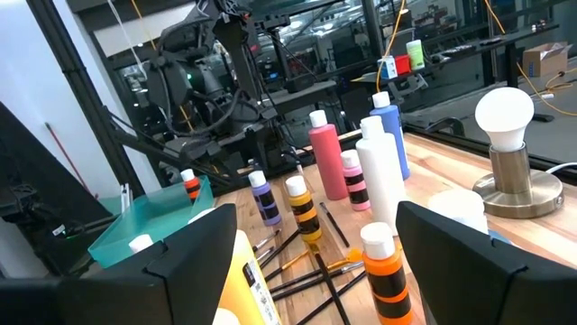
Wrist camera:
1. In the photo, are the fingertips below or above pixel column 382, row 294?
above
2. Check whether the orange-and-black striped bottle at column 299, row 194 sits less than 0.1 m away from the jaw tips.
no
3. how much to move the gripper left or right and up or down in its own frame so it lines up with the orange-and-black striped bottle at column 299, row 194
left 0.005 m, down 0.132 m
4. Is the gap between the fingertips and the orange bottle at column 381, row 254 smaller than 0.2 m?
yes
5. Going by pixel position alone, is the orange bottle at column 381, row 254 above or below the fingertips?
below
